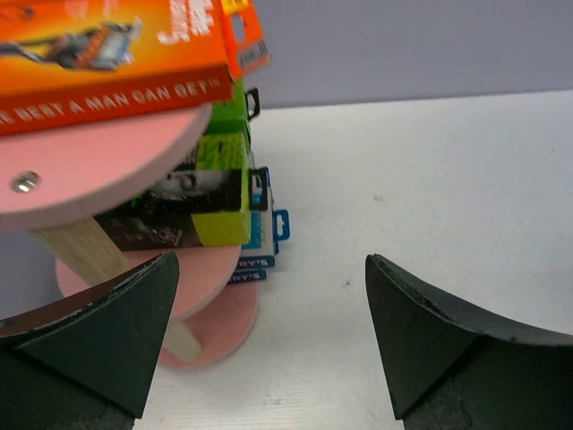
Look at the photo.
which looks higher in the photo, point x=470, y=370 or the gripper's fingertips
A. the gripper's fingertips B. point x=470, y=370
A
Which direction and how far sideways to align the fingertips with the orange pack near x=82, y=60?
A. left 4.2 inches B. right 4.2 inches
A
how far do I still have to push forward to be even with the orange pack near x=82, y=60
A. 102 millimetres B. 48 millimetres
A
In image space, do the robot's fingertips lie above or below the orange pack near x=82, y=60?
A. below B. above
A
